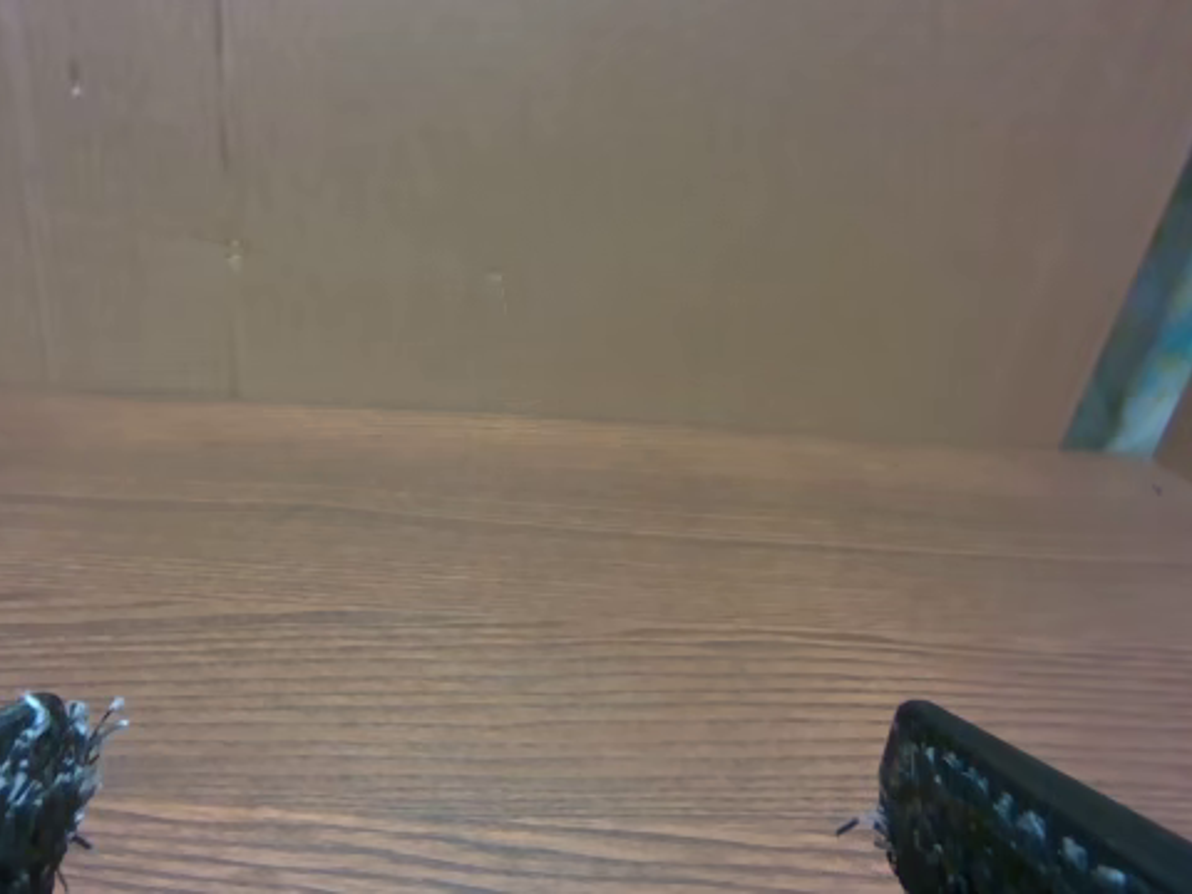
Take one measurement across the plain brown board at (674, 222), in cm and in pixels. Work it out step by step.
Actual size ~ 66.2 cm
Endpoints: (242, 222), (1153, 222)
Apparent size = 1153 - 242 = 911 px
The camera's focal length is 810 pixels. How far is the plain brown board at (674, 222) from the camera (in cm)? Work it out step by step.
Distance from the camera = focal length * actual size / apparent size = 810 * 66.2 / 911 = 58.9 cm
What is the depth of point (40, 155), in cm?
55.8
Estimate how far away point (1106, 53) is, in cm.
53.3
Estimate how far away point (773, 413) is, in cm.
64.5
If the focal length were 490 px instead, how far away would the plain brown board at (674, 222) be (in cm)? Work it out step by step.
Distance from the camera = focal length * actual size / apparent size = 490 * 66.2 / 911 = 35.6 cm
